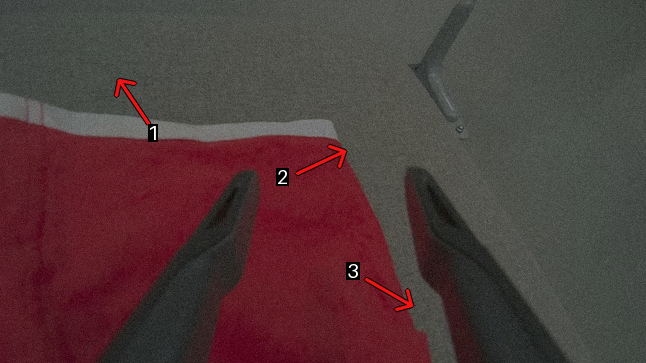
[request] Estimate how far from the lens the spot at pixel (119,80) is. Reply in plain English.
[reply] 20.1 cm, roughly.
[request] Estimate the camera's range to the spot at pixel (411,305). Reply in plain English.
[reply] Approximately 18.8 cm.
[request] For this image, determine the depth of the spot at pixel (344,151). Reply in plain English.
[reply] Roughly 22.9 cm.
